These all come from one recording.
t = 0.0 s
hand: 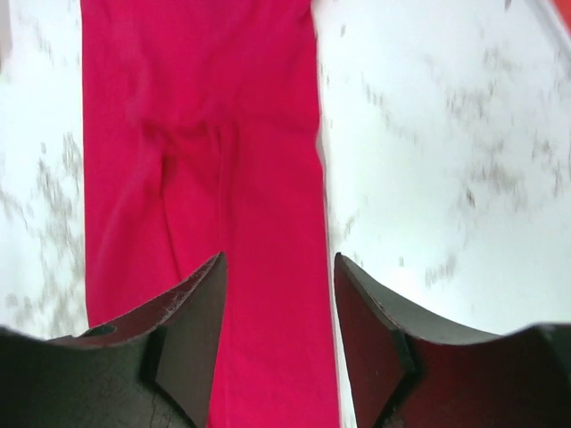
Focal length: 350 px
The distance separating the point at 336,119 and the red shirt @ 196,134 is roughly 135 mm.
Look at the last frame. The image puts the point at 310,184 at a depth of 317 mm.
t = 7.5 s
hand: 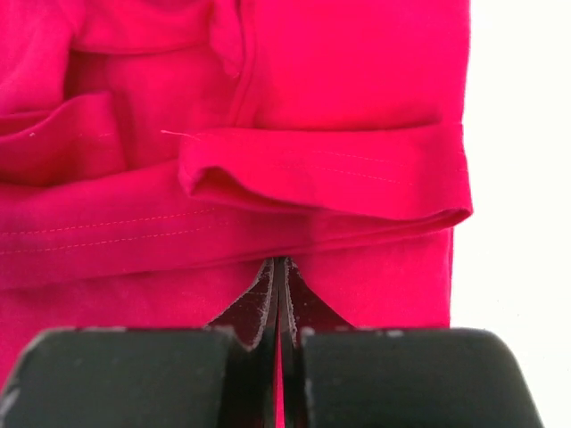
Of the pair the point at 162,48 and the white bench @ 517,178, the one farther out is the white bench @ 517,178.
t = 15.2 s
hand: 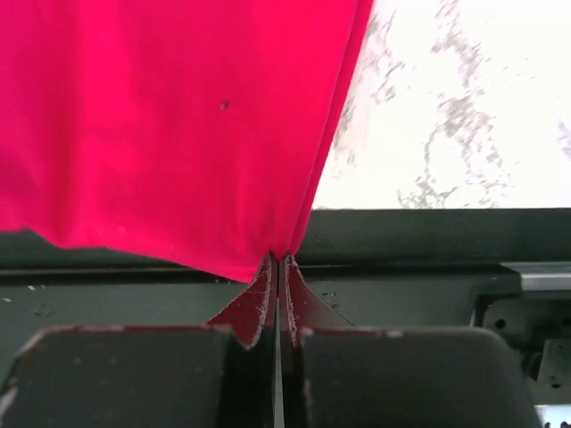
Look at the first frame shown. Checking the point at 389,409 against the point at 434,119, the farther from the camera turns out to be the point at 434,119.
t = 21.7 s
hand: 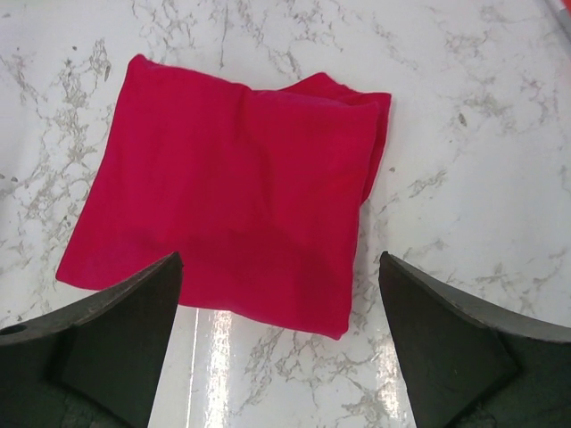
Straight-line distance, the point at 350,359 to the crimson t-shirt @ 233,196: 164 mm.
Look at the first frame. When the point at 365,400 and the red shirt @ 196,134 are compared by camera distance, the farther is the red shirt @ 196,134.
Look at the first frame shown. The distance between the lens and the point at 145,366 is 62 mm.
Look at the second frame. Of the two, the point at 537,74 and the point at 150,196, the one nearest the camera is the point at 150,196.
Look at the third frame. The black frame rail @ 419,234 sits 196 mm from the camera.
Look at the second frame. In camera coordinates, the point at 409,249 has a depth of 143 mm.
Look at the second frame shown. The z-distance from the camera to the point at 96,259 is 133 mm.
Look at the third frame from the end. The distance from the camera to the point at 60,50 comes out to 125 mm.
